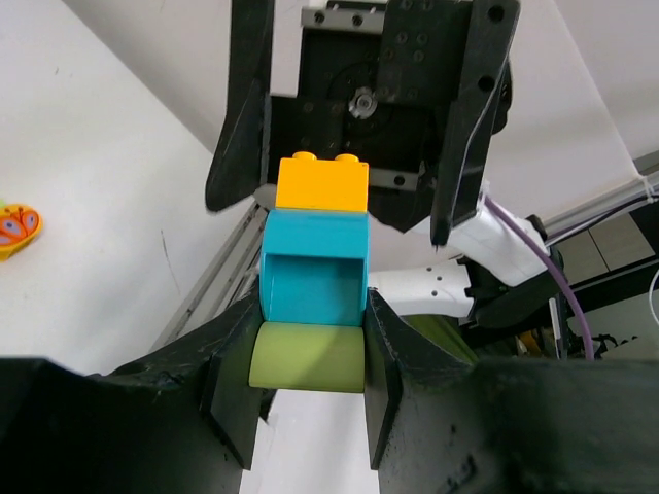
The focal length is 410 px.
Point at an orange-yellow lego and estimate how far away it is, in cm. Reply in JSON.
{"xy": [322, 183], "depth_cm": 13.8}
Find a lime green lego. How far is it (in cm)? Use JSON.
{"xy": [309, 357], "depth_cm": 11.7}
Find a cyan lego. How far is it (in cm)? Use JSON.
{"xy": [314, 262], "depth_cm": 12.9}
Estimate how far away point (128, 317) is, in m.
0.482
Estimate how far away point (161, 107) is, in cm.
68.2
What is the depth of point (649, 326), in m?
3.199
